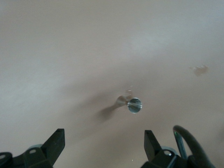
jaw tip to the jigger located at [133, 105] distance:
291 mm.
